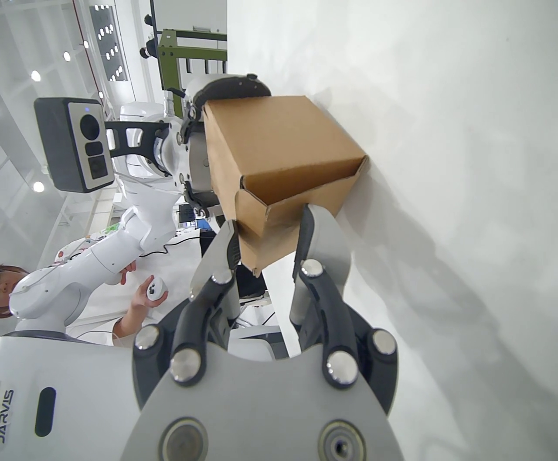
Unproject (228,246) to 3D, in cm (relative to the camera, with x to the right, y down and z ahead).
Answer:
(-2.3, 1.4, 10.1)

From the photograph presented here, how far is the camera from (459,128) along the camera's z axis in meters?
0.07

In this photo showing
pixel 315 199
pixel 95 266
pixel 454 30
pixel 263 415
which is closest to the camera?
pixel 263 415

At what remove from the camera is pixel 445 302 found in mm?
89

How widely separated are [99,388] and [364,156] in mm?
530

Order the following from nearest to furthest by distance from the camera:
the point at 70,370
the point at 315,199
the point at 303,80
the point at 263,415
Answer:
the point at 263,415 < the point at 315,199 < the point at 303,80 < the point at 70,370

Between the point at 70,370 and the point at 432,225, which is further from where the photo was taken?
the point at 70,370

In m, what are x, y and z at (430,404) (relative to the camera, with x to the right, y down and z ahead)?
(0.084, 0.102, 0.100)

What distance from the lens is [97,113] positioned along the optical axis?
15.6cm

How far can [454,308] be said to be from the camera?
0.280 ft

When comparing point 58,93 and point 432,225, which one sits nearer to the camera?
point 432,225

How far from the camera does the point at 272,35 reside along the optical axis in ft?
0.71

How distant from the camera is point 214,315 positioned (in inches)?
2.89

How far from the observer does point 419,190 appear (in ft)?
0.31

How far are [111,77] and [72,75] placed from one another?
90.4 cm

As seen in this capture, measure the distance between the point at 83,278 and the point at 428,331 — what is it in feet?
2.11

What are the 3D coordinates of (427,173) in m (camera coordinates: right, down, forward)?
(0.069, -0.020, 0.090)

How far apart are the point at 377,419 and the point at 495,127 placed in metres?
0.10

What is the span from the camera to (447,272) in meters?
0.09

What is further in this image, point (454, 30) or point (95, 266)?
point (95, 266)

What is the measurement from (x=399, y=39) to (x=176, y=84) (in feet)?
2.70

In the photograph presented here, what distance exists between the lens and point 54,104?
0.12 m

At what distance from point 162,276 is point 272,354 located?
0.50m
